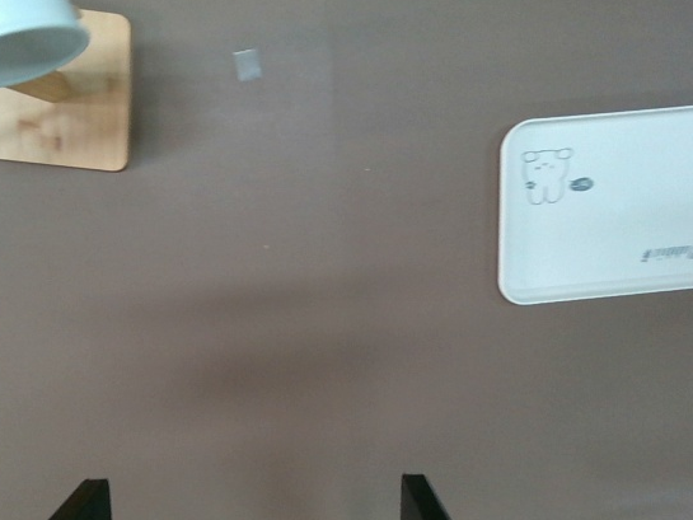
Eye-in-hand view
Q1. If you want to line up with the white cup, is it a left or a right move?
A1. Left.

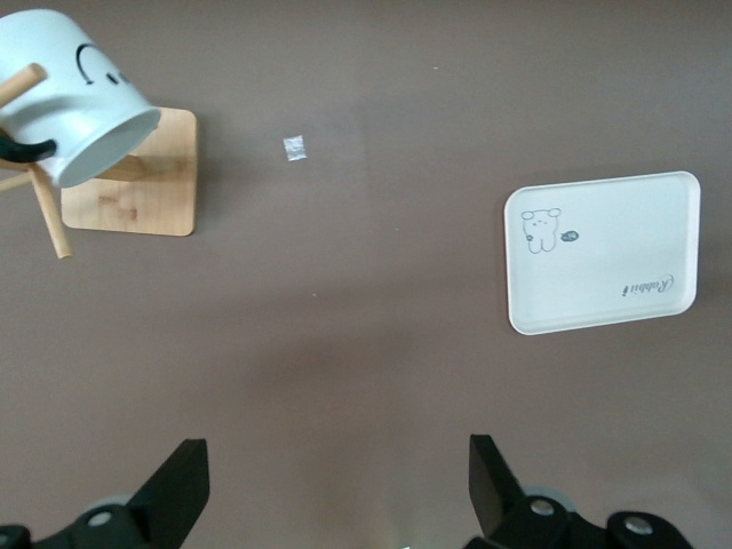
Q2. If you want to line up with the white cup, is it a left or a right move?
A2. Left.

